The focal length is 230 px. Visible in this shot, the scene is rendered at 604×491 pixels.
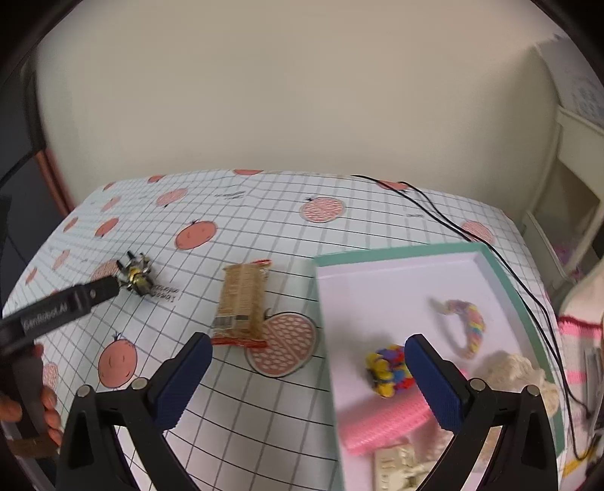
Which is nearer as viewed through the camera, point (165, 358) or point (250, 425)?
point (250, 425)

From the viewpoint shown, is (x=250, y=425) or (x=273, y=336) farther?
(x=273, y=336)

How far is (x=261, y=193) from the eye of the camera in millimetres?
385

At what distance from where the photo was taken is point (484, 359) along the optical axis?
168 mm

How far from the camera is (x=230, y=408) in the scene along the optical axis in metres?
0.163

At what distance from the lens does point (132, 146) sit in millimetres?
497

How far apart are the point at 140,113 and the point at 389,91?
63.0 cm

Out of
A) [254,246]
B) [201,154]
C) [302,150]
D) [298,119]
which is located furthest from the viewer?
[201,154]

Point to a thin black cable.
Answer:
(441,217)

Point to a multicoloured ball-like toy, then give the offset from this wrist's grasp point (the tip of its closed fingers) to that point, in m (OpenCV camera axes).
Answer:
(388, 367), offset (0.058, 0.036, 0.020)

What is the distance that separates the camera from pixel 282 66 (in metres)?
0.312

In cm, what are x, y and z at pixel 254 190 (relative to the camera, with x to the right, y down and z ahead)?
(-9.3, -13.6, 39.4)

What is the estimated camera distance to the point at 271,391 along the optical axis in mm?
174

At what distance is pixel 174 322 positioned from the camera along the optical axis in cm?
22.0

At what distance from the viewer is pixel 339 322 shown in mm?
214

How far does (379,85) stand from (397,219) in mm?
251

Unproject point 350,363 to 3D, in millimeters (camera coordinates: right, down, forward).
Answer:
(38, 83, 185)

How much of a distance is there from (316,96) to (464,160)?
0.315 metres

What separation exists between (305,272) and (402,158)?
32.0cm
